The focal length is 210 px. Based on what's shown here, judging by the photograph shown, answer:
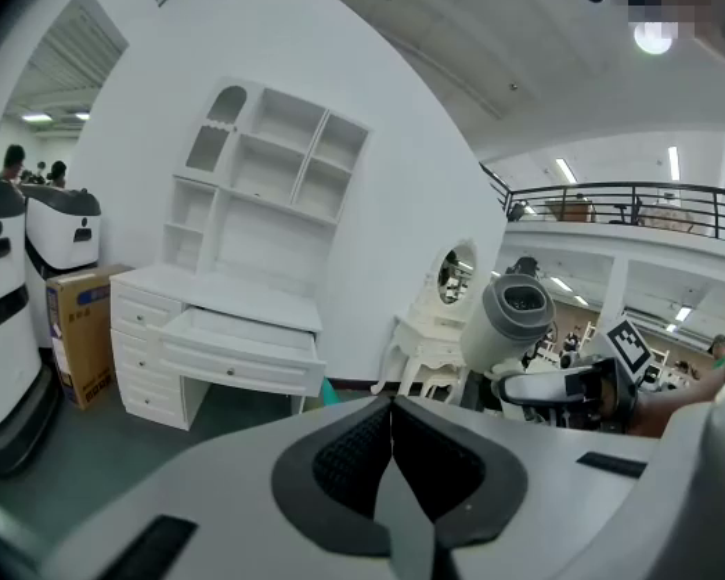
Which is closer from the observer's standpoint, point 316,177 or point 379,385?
point 316,177

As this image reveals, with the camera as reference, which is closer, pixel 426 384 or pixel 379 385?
pixel 426 384

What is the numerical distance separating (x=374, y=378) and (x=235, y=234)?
5.237ft

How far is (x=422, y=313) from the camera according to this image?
5.538ft

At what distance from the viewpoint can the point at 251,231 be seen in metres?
1.291

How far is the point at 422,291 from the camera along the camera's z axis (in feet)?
5.808

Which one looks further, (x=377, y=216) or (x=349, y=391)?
(x=349, y=391)

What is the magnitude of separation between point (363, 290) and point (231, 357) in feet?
3.626

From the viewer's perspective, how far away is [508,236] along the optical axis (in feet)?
13.311

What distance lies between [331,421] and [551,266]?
20.750 feet

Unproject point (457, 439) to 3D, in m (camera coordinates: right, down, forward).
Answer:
(0.032, 0.052, 0.058)

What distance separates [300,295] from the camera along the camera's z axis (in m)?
1.438

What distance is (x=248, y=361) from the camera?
61.4 centimetres

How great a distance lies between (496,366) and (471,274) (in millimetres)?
2021

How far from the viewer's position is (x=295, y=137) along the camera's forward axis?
1.223 m

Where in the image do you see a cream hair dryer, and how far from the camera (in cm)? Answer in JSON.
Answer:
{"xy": [507, 325], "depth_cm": 15.4}

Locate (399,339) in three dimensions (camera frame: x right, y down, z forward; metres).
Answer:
(0.295, 0.410, 1.663)

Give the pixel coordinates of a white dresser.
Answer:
(168, 291)

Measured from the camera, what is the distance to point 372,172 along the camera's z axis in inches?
55.61
